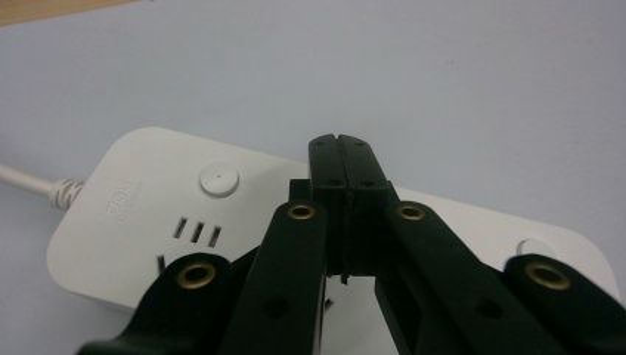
- Before I do anything, I need to know how wide the button at (220, 173) is.
- 1.4 cm
